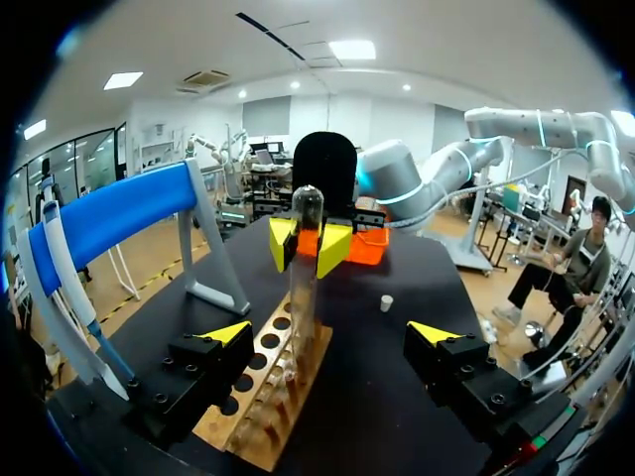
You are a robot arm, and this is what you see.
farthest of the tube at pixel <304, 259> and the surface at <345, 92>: the surface at <345, 92>
